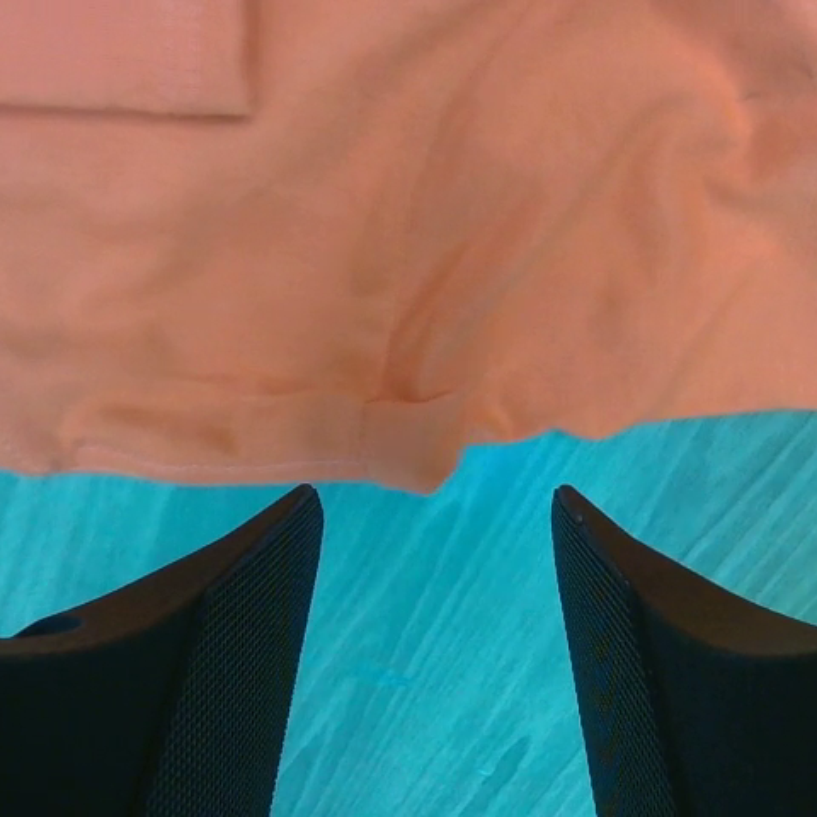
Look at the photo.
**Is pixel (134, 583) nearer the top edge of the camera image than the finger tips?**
No.

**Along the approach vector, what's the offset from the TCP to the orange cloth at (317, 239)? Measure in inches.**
I'd say 2.5 in.

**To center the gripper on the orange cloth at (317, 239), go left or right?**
Left, as far as I can tell.

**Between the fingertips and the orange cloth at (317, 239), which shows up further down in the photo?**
The fingertips are further down in the photo.

